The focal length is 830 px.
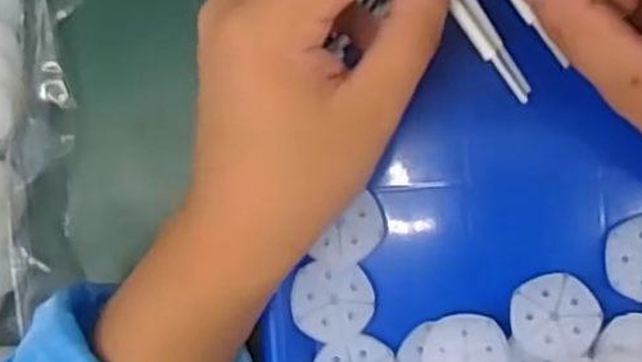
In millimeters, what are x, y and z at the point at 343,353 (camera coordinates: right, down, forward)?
(11, 81, 383)

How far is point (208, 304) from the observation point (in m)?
0.32

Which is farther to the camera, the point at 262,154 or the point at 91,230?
the point at 91,230

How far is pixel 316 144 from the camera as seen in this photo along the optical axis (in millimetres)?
295

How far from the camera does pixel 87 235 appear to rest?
41.2 cm

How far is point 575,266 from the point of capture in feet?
1.23

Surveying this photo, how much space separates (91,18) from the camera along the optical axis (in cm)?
41.0

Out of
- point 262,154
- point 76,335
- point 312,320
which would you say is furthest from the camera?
point 312,320

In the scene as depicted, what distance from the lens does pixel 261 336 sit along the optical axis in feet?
1.22

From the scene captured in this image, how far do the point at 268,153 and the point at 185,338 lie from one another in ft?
0.27

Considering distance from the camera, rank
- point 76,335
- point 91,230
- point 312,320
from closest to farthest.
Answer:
1. point 76,335
2. point 312,320
3. point 91,230

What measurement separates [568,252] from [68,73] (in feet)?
0.82

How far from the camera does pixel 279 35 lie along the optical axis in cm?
28.2

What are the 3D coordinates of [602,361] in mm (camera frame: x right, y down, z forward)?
(120, 77, 345)

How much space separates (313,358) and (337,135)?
137 mm

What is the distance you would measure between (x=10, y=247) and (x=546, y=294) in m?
0.25

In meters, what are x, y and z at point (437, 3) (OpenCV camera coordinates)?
(0.041, -0.062, 0.291)

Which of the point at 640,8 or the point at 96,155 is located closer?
the point at 640,8

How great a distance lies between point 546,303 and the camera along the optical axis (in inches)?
14.38

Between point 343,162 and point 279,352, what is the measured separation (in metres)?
0.11

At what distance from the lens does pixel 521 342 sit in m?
0.36

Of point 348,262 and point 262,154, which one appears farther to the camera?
point 348,262
